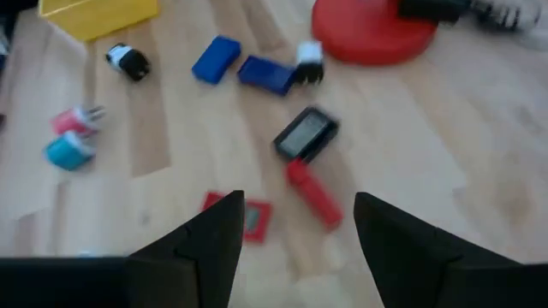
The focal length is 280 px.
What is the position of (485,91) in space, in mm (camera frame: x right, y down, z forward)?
(217, -67, 284)

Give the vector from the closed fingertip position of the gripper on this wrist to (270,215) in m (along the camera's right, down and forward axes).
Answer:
(-0.015, 0.036, 0.148)

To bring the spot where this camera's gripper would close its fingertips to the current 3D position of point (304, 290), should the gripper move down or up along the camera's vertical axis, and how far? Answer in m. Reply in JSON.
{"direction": "down", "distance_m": 0.090}

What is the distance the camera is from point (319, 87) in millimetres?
317

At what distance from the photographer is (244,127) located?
306mm

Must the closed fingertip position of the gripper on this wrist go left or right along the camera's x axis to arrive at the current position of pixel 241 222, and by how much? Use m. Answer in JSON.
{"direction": "left", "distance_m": 0.022}

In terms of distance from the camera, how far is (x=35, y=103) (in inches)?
14.66

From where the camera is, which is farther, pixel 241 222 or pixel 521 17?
pixel 521 17

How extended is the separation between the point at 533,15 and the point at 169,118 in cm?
42.7

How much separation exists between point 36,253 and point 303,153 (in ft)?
0.92

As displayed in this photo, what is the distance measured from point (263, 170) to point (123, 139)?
17.3 centimetres

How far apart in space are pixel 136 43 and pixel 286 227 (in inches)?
13.53

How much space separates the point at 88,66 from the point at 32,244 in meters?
0.24

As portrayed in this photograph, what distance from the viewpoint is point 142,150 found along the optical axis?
31.2 centimetres

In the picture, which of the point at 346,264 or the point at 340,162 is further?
the point at 340,162

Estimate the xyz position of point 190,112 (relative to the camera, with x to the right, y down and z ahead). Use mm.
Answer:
(-99, -51, 327)

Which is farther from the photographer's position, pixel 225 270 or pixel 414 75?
pixel 414 75

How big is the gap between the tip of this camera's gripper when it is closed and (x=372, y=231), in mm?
29

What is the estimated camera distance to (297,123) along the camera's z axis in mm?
284

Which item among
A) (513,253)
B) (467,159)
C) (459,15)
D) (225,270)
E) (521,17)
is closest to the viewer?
(225,270)

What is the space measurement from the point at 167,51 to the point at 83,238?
0.831 ft

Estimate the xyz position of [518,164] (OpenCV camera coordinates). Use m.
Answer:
(0.217, 0.007, 0.246)

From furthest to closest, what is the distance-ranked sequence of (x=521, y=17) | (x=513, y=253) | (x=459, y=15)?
(x=521, y=17) > (x=459, y=15) > (x=513, y=253)

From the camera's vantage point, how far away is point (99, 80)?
37.5 centimetres

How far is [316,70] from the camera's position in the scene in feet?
0.98

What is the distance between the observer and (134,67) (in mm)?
346

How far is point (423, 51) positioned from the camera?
12.54 inches
